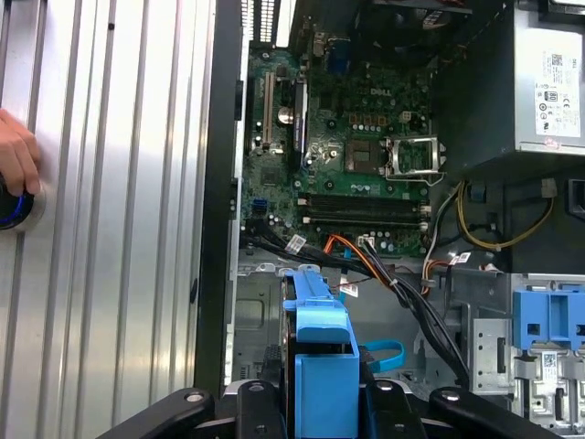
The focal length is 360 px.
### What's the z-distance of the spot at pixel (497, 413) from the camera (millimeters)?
I'd say 101 mm.

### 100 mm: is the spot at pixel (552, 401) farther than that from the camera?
yes

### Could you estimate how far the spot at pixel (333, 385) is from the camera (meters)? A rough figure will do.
Approximately 0.12 m.

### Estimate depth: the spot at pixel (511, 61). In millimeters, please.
The depth is 319 mm.

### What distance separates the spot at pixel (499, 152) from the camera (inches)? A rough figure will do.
13 in from the camera.

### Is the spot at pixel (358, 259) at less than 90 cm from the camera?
yes

